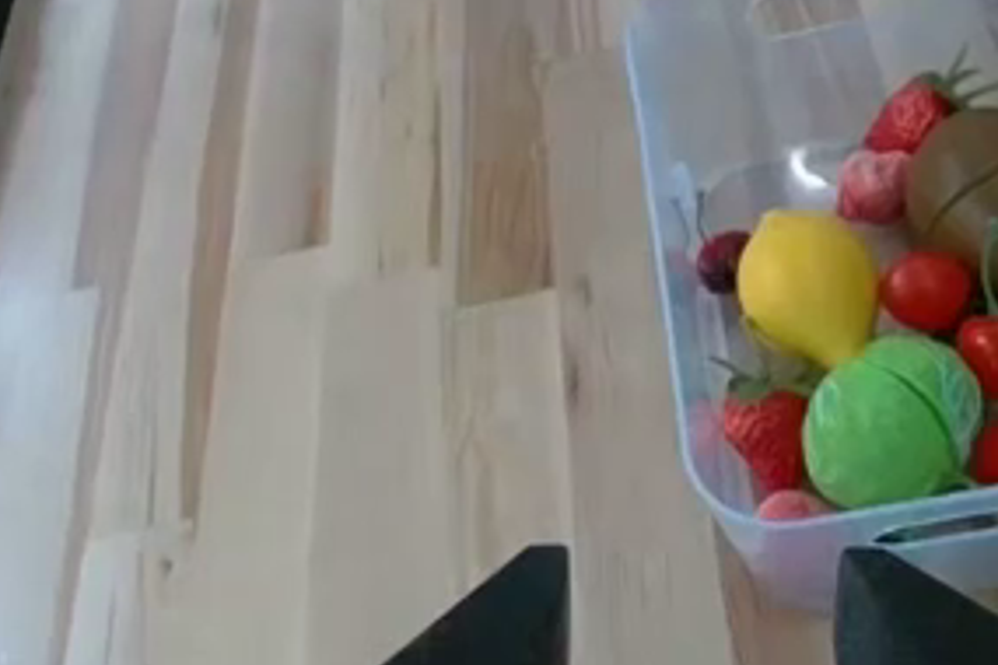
- true distance the produce at (989, 169) to the yellow toy lemon at (803, 271): 6.1 centimeters.
- grip width for the yellow toy lemon at (803, 271): 4.4 centimeters.
- the produce at (989, 169) distance to camera: 33.1 centimeters.
